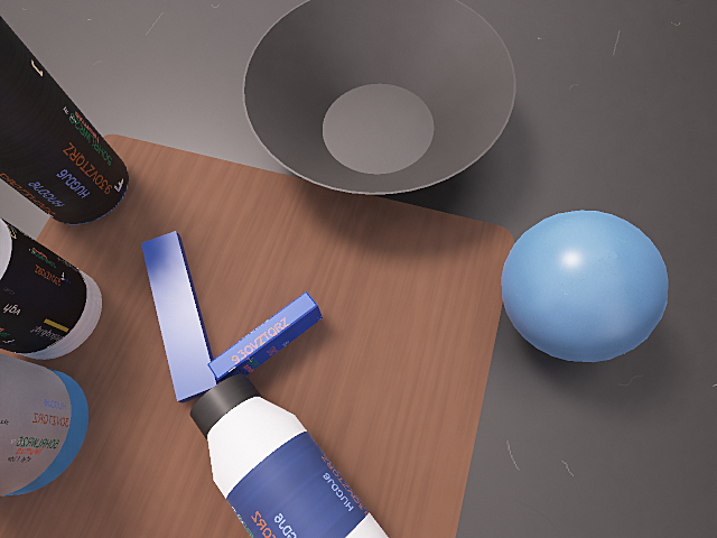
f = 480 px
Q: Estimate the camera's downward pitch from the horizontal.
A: 67°
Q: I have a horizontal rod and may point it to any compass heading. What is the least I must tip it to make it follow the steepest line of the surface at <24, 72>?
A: 90°
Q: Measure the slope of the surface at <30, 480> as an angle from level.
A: 89°
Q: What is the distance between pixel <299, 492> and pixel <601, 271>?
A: 0.146 m
